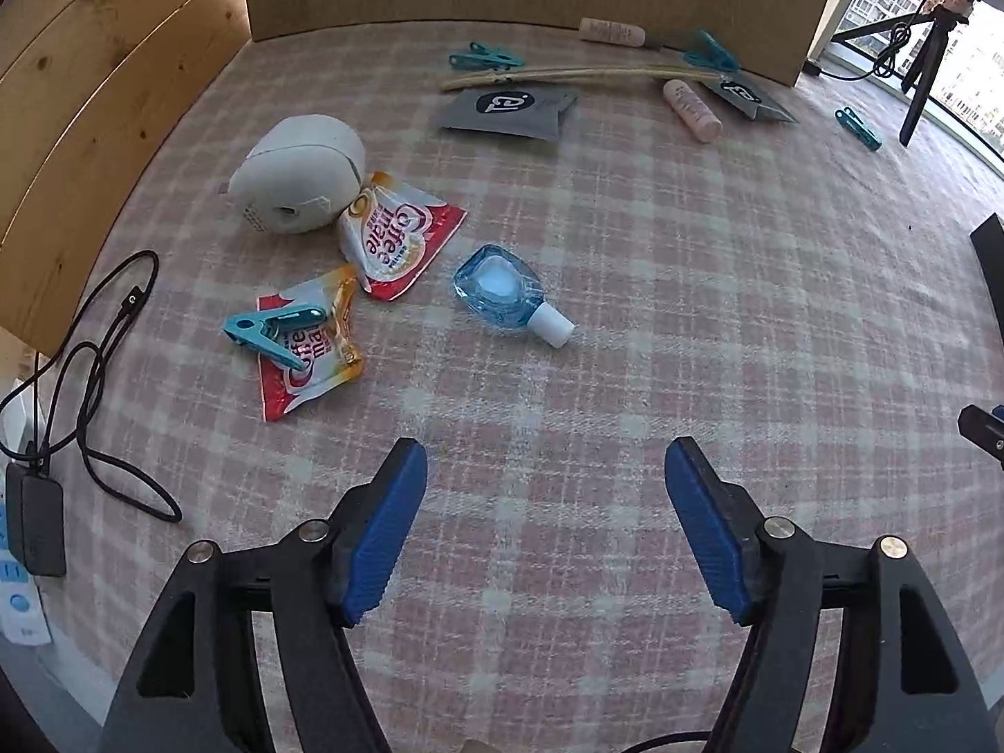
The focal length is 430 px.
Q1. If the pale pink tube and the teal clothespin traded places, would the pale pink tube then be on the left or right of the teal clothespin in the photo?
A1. left

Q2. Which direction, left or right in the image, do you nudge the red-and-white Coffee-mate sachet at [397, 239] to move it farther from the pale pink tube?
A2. left

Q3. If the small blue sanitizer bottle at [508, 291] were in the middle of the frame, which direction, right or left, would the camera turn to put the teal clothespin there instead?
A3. left

